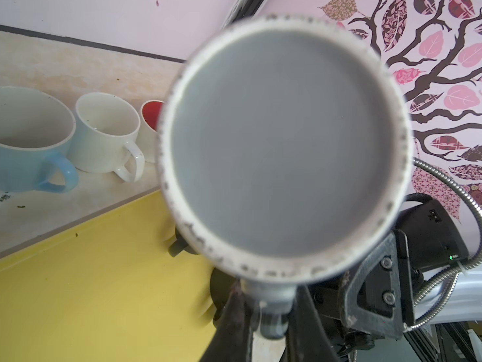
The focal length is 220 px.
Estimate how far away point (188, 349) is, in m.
0.304
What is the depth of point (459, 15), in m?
0.508
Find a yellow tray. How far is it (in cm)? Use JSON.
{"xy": [93, 295], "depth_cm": 26.9}
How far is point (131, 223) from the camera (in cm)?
34.1
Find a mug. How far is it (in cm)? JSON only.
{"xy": [17, 124], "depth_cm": 26.6}
